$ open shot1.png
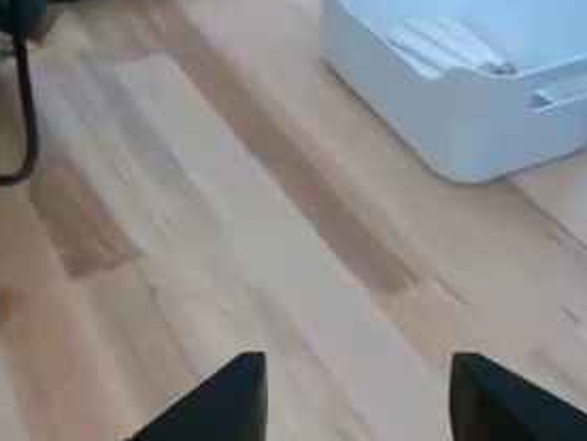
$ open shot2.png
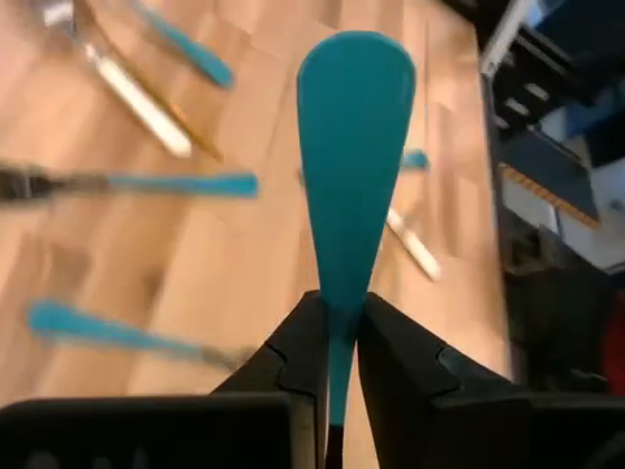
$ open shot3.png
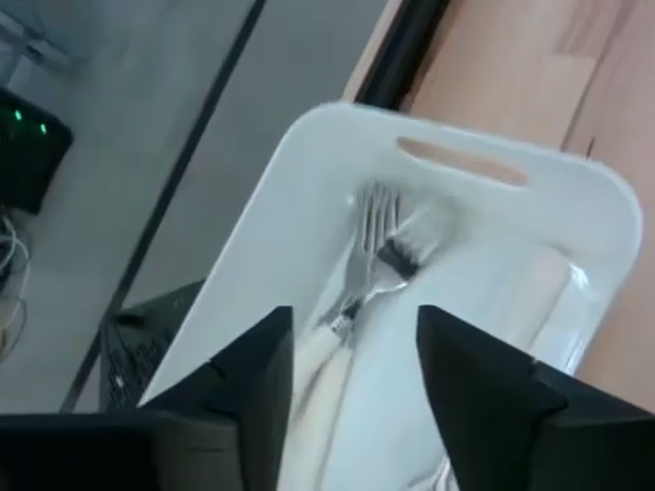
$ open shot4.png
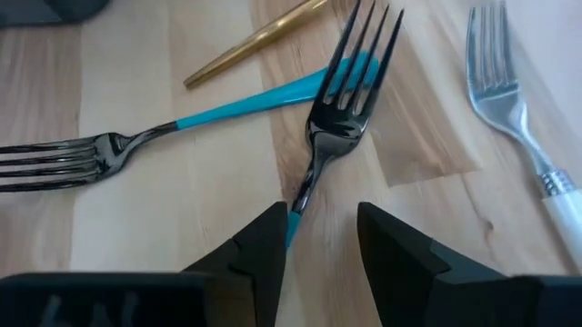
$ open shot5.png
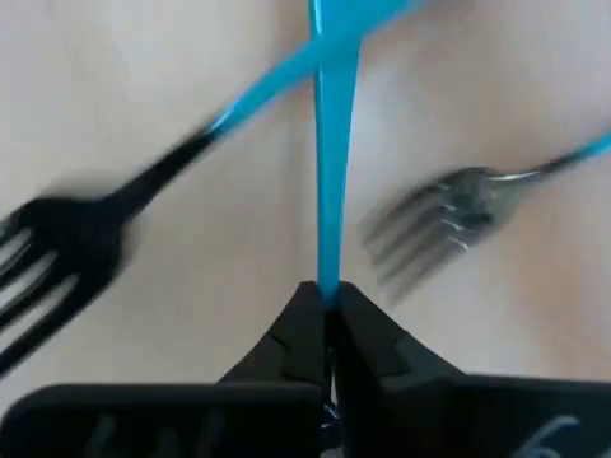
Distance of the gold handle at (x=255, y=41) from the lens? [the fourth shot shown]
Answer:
In camera coordinates, the gold handle at (x=255, y=41) has a depth of 14.7 cm.
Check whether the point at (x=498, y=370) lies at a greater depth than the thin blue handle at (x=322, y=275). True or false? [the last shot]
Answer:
true
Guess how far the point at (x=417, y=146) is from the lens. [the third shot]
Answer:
The point at (x=417, y=146) appears at a camera distance of 19.8 cm.
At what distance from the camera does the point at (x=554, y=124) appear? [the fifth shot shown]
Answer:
The z-distance from the camera to the point at (x=554, y=124) is 12.8 cm.
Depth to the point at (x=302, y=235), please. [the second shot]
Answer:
The camera sees the point at (x=302, y=235) at a depth of 33.6 cm.
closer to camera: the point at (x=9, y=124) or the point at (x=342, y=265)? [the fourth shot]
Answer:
Between the point at (x=9, y=124) and the point at (x=342, y=265), the one closer to the camera is the point at (x=342, y=265).
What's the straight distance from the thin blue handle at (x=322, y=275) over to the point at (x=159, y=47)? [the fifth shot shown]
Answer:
The segment joining the thin blue handle at (x=322, y=275) and the point at (x=159, y=47) has a length of 7.6 cm.
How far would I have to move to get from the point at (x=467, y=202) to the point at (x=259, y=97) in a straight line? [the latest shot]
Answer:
Going straight from the point at (x=467, y=202) to the point at (x=259, y=97) covers 6.9 cm.
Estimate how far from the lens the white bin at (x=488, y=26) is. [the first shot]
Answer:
The white bin at (x=488, y=26) has a depth from the camera of 53.6 cm.
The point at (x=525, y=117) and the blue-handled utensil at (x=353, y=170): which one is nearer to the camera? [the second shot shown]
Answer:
Checking the point at (x=525, y=117) against the blue-handled utensil at (x=353, y=170), the one with less depth is the blue-handled utensil at (x=353, y=170).
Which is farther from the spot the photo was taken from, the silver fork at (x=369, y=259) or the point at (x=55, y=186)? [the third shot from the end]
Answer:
Ranking the silver fork at (x=369, y=259) and the point at (x=55, y=186) by depth, the farther comes out as the point at (x=55, y=186).
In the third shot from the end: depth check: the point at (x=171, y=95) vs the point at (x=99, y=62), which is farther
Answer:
Between the point at (x=171, y=95) and the point at (x=99, y=62), the more distant from the lens is the point at (x=99, y=62).
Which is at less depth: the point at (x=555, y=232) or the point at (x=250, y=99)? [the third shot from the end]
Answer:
Of the two, the point at (x=555, y=232) and the point at (x=250, y=99), the one nearest the camera is the point at (x=555, y=232).
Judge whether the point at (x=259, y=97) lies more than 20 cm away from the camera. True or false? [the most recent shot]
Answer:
false
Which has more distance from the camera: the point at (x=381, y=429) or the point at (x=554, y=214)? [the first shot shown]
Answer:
Between the point at (x=554, y=214) and the point at (x=381, y=429), the more distant from the lens is the point at (x=554, y=214).
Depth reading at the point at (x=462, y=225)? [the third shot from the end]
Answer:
The point at (x=462, y=225) lies at roughly 21.9 cm from the camera.
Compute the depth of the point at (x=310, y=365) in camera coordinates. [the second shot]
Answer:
The point at (x=310, y=365) appears at a camera distance of 6.8 cm.
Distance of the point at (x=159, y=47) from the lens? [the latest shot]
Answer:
Looking through the camera, the point at (x=159, y=47) is about 11.0 cm away.
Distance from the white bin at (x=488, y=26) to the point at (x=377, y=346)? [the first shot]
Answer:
In the real scene, the point at (x=377, y=346) and the white bin at (x=488, y=26) are separated by 31.0 cm, point to point.
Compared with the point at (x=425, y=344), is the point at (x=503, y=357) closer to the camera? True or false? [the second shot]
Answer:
false
